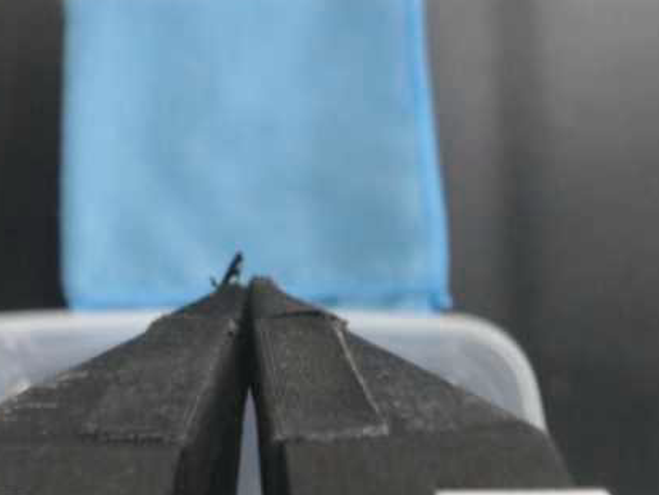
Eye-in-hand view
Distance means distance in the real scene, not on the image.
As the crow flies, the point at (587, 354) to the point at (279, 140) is 15.2 cm.
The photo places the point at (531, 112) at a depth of 44.6 cm.
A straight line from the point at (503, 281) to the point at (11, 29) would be 24.4 cm long.
